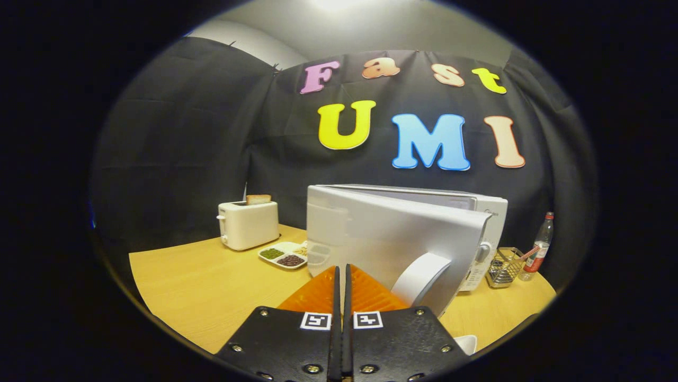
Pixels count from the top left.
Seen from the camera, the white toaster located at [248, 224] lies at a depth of 489mm.
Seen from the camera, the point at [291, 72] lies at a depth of 877mm.
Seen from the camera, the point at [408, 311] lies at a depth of 66mm.
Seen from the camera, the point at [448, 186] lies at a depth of 619mm.
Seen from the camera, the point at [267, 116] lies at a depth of 900mm.
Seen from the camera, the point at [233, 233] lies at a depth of 448mm.
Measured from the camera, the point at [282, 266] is 395mm away.
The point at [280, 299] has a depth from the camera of 265mm.
